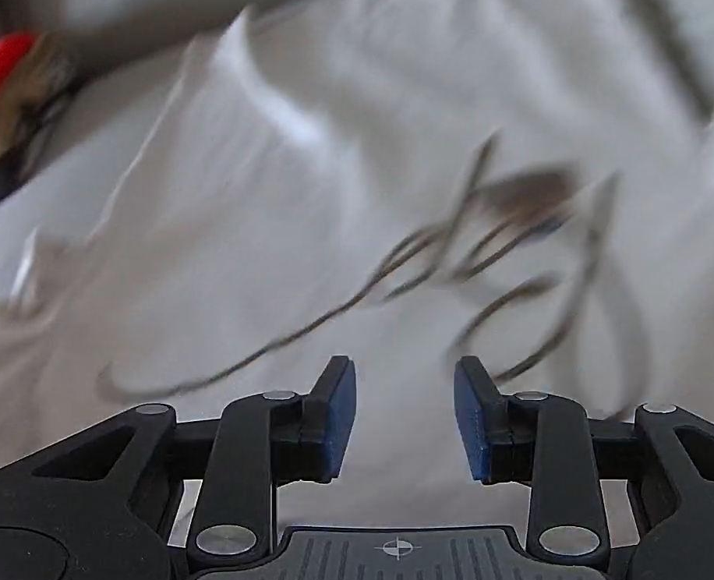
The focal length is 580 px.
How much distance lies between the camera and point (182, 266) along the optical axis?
33.0 cm

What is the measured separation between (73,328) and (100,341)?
0.034m

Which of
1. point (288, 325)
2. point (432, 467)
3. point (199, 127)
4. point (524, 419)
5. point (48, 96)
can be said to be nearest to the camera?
point (524, 419)

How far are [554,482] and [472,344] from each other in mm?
153

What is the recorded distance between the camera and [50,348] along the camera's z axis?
0.330 m

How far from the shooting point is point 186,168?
1.417ft

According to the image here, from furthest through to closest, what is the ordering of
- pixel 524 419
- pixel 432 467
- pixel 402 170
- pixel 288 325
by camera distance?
pixel 402 170 > pixel 288 325 > pixel 432 467 > pixel 524 419

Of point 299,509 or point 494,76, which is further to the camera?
point 494,76

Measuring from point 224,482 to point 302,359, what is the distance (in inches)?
7.00

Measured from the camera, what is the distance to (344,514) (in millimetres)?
195

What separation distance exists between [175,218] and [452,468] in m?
0.277

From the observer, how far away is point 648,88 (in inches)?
11.41

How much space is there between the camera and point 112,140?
53.6 cm

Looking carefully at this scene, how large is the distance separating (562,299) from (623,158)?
0.092 m

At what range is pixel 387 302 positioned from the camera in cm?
25.3

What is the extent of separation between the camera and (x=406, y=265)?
0.863ft

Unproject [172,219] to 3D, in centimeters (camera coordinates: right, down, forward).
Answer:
(-12.9, -4.8, 39.2)

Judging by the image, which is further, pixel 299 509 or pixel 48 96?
pixel 48 96

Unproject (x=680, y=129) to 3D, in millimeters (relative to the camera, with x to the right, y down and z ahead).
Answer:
(164, -81, 257)

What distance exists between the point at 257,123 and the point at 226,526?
402mm

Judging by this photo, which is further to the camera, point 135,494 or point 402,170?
point 402,170

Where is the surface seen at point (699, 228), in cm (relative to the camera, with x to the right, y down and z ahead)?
(14.2, -2.4, 21.2)

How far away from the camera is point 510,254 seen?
0.802ft
